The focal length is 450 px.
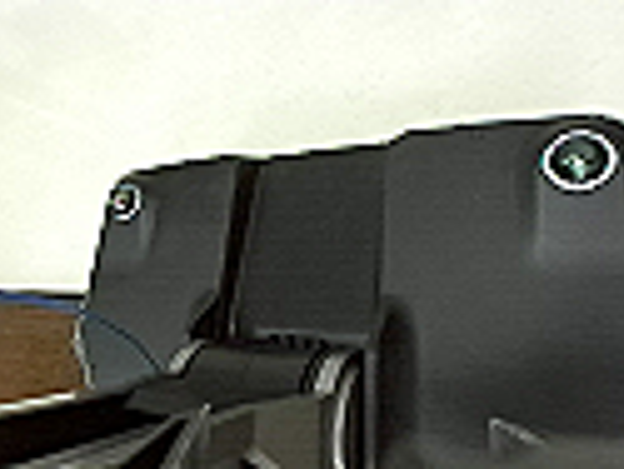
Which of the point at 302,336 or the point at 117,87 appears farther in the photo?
the point at 117,87

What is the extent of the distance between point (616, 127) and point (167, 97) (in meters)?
0.863

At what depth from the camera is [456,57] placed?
0.768 metres

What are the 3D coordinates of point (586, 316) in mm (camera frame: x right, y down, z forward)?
(230, 69, 391)

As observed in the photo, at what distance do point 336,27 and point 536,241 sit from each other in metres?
0.620

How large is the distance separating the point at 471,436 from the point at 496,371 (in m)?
0.059

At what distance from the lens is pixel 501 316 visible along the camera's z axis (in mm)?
411

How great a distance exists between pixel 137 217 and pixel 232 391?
13.08 inches

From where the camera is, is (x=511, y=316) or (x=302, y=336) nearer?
(x=511, y=316)

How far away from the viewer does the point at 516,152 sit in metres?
0.439

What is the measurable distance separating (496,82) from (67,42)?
1.019 meters

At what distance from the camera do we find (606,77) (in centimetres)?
67.7

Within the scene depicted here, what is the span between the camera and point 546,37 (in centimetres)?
71.9

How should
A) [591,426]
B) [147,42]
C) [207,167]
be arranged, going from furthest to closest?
[147,42] > [207,167] > [591,426]

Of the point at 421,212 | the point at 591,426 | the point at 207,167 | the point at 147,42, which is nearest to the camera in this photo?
the point at 591,426

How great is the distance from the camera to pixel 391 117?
79.5cm

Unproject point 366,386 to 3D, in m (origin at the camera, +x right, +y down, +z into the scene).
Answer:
(0.047, 0.130, 0.388)

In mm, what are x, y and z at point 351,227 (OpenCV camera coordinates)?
(45, -9, 521)

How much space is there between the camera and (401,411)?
1.342 ft

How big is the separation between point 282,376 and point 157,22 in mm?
976

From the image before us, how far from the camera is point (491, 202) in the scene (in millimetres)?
437

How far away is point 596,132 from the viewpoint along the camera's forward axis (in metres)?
0.416

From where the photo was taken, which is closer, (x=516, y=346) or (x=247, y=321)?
(x=516, y=346)
